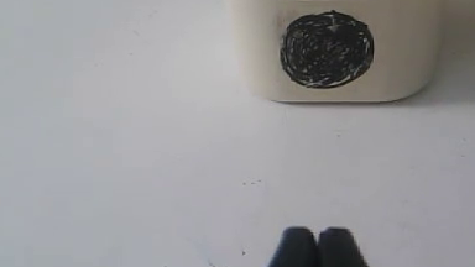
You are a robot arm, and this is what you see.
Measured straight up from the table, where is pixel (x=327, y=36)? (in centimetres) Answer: Around 6.4 centimetres.
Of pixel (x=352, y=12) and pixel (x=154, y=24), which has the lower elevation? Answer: Pixel (x=154, y=24).
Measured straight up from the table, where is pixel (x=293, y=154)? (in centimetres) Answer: Around 0.0 centimetres.
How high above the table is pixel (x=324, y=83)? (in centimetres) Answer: Around 2.5 centimetres.
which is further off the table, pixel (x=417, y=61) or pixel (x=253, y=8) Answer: Pixel (x=253, y=8).
